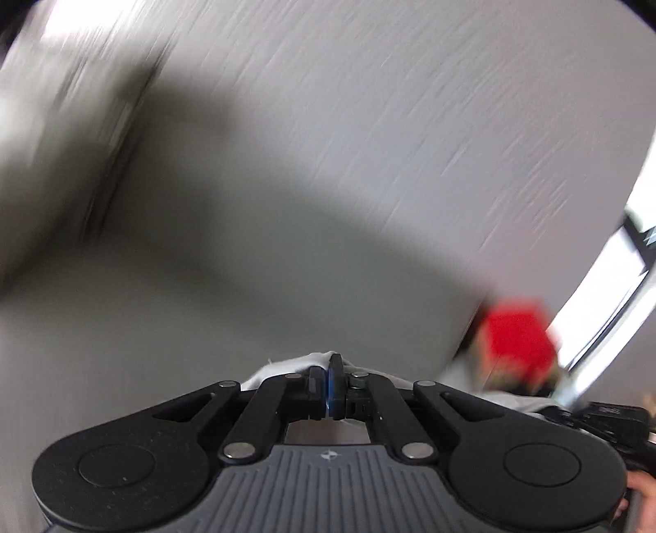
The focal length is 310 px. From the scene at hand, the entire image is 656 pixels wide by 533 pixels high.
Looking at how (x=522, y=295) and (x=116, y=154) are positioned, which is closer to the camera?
(x=116, y=154)

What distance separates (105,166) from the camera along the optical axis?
48.9 cm

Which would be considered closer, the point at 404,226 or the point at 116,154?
the point at 116,154

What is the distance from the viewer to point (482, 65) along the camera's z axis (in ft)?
1.608

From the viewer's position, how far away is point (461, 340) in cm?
67.6

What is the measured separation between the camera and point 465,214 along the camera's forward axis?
2.180ft

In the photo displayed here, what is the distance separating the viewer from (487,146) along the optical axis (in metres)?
0.579

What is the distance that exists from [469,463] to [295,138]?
0.696m

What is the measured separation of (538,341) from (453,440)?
2.269 ft

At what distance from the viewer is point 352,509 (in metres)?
0.044

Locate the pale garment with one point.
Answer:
[287,366]

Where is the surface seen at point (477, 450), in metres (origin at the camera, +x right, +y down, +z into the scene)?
(0.034, 0.037, 0.056)

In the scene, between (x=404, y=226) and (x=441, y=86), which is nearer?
(x=441, y=86)

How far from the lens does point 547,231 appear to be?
0.645 meters

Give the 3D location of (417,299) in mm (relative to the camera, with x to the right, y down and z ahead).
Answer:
(195, 28, 639)

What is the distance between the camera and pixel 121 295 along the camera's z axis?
0.460 metres

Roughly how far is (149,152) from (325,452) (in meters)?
0.708

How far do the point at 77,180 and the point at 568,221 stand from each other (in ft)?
3.710

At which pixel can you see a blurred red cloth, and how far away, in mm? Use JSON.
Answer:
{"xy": [519, 338], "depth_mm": 600}
